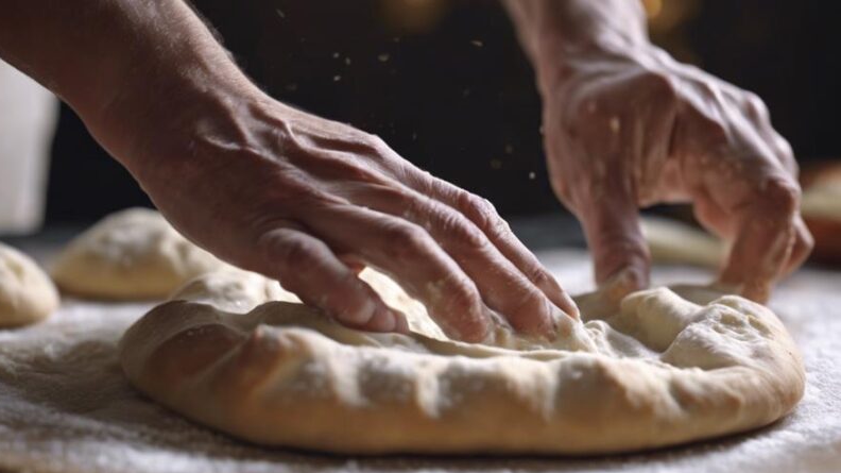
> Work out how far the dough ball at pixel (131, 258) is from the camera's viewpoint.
82.9 centimeters
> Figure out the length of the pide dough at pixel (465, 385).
24.8 centimeters
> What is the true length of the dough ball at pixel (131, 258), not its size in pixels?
9.4 centimeters
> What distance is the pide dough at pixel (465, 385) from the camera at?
54.6 centimeters
